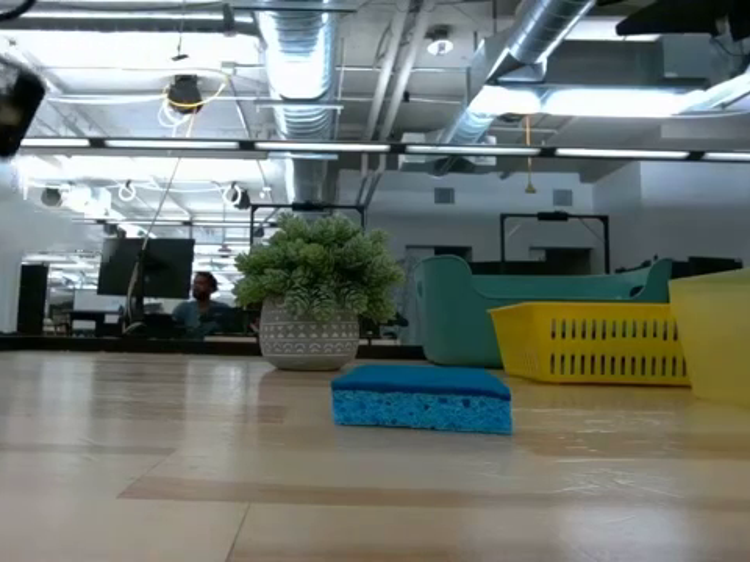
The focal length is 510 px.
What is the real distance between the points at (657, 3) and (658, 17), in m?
0.01
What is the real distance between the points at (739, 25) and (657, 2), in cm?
7.0
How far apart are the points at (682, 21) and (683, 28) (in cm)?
1.1
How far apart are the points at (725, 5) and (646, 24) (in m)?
0.06
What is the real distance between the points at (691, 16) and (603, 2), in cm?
8.1
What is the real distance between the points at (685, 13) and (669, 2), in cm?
1.8
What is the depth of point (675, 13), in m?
0.46
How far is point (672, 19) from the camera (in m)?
0.46
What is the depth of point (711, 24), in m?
0.44
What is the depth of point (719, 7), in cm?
44.3
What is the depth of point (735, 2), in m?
0.46
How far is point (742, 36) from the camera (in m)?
0.46
